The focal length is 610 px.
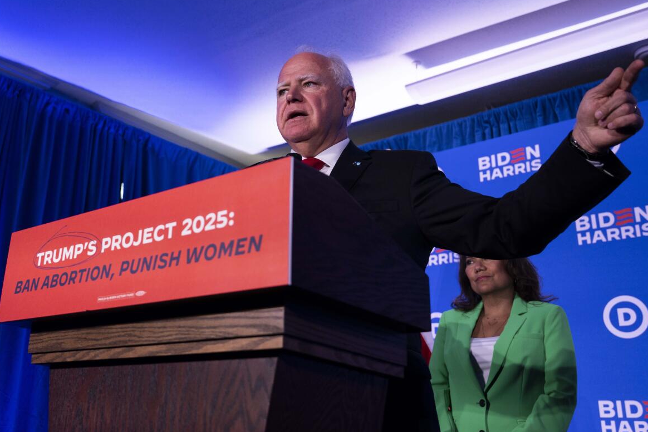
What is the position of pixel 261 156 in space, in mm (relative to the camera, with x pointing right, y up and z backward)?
(-607, 575, -5896)

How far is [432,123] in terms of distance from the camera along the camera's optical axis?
17.3 feet

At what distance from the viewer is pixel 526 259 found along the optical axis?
3.29 m

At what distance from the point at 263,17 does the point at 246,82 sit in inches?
32.3

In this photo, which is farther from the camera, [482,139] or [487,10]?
[482,139]

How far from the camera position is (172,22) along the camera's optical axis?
390cm

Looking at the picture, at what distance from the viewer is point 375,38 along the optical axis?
4.01 meters

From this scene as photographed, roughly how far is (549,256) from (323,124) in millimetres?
2516

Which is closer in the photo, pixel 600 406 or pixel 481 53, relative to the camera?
pixel 600 406

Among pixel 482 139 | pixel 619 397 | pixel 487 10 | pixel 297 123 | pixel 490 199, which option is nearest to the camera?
pixel 490 199

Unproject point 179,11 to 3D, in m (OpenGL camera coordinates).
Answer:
(-0.90, 1.27, -3.78)

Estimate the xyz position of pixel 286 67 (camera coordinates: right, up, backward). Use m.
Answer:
(-0.10, 0.41, -1.68)

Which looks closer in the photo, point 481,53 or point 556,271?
point 556,271

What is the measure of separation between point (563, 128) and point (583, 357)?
1.40 m

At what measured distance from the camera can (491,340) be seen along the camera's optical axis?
3.01 metres

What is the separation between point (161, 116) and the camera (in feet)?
16.9

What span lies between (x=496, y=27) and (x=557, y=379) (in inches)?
90.0

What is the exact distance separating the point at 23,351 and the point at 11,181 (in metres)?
1.14

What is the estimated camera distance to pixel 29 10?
3.78 metres

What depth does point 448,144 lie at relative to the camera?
4870 millimetres

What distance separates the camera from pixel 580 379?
3295 millimetres

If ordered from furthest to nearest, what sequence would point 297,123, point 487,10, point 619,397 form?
point 487,10 > point 619,397 > point 297,123

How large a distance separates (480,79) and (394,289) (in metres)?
3.55
